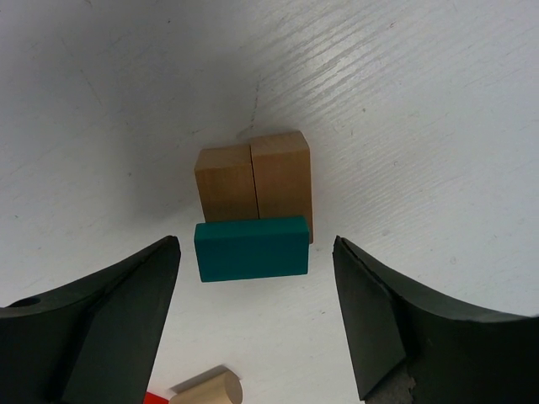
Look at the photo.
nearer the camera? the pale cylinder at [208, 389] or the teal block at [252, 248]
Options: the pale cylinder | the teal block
the teal block

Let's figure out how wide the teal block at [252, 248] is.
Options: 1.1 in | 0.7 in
1.1 in

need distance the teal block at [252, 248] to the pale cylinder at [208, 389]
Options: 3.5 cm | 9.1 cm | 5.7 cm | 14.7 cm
14.7 cm

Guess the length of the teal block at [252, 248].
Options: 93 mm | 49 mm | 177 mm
49 mm

